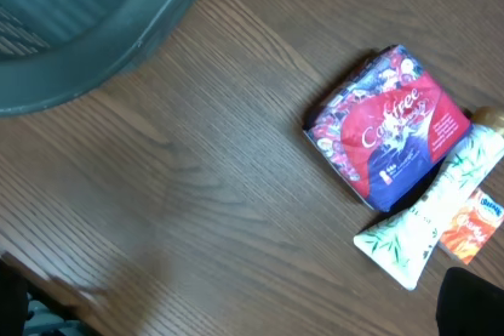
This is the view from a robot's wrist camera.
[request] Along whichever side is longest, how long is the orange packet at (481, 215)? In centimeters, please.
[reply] 7.4 cm.
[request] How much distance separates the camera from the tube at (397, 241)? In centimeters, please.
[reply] 40.3 cm.
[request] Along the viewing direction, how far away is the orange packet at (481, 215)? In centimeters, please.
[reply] 42.5 cm.
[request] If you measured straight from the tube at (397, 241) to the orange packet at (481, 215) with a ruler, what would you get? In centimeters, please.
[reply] 10.7 cm.
